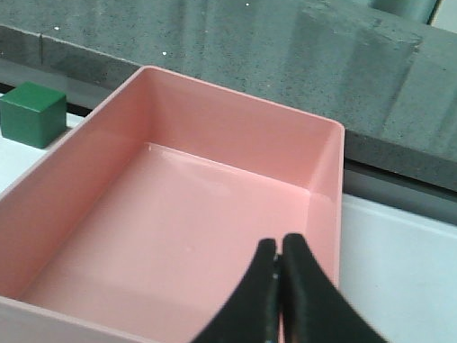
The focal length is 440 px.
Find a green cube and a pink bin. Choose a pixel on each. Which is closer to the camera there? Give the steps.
Green cube: pixel (33, 109), depth ≈ 47.8 cm
Pink bin: pixel (125, 238), depth ≈ 42.0 cm
Compare the depths: 42.0 < 47.8
Closer: pink bin
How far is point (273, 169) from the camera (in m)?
0.550
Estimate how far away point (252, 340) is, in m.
0.069
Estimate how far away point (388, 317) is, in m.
0.430
